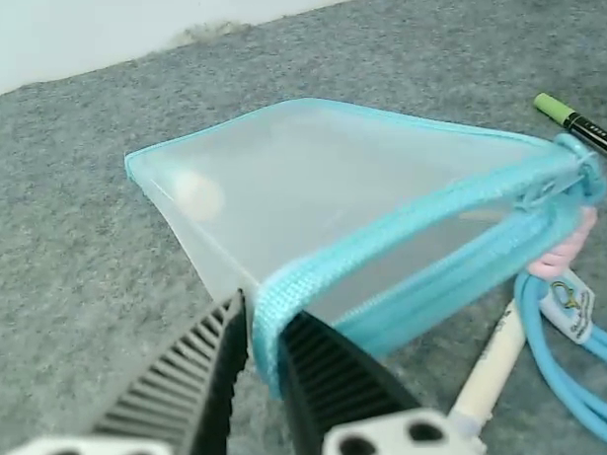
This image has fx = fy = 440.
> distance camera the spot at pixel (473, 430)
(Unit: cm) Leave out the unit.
16.6
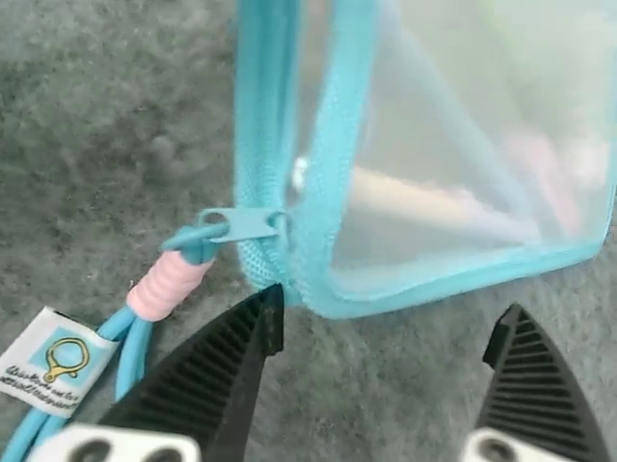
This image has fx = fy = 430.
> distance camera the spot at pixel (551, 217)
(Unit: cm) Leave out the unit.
22.4
